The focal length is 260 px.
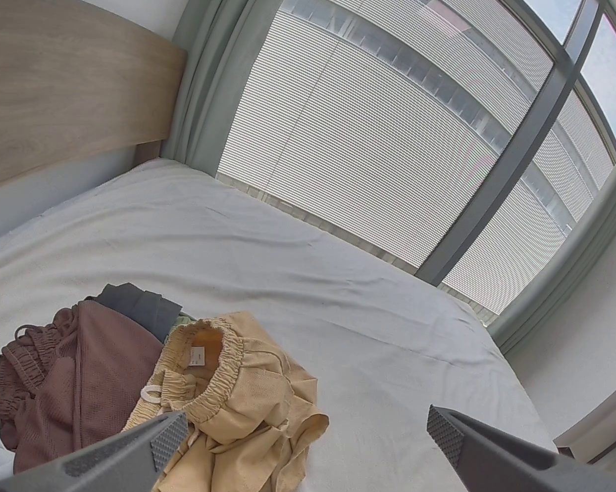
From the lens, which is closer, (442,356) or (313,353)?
(313,353)

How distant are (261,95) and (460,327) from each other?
143.8cm

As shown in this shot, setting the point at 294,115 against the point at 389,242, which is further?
the point at 389,242

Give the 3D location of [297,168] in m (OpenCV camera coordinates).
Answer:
(-0.052, -0.383, 1.258)

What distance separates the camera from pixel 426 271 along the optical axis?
1.499m

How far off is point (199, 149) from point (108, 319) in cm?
96.8

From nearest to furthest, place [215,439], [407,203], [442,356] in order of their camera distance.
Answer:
1. [215,439]
2. [442,356]
3. [407,203]

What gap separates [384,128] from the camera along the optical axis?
1192 millimetres

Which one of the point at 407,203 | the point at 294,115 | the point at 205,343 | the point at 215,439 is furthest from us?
the point at 407,203

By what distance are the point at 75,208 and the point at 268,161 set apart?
87.7cm

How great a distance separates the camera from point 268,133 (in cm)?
117.4

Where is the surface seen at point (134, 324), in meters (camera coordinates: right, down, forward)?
(-0.250, 0.106, 0.312)

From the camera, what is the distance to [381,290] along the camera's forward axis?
97.7cm

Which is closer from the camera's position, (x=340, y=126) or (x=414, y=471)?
(x=414, y=471)

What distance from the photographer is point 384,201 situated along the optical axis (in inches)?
53.52

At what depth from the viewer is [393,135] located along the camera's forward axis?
1208mm

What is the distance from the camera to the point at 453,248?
4.532ft

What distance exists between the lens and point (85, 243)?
1.418 ft

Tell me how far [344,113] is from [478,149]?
770 mm

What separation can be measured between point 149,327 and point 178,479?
0.709 ft

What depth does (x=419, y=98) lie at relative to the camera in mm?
1131

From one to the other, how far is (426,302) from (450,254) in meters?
0.444

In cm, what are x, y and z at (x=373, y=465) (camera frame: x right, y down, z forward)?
(11.9, 37.5, 33.8)
